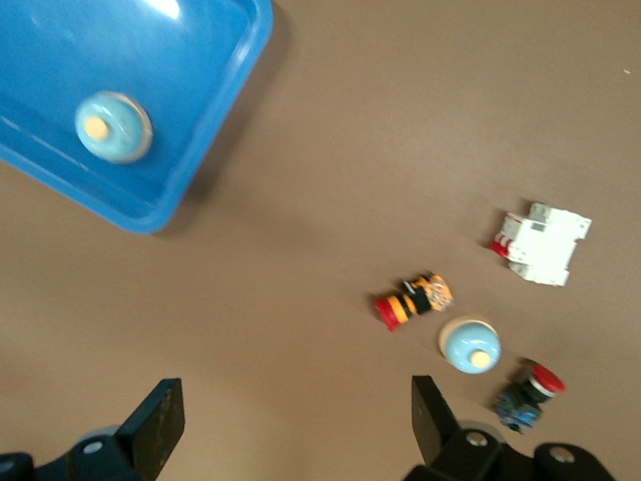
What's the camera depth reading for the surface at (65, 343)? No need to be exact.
0.46 meters
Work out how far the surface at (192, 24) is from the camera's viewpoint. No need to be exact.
0.36 meters
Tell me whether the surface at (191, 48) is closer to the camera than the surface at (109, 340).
yes
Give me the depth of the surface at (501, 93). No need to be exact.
0.38 meters
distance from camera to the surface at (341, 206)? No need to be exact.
0.41 meters
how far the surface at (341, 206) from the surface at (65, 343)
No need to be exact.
0.37 meters
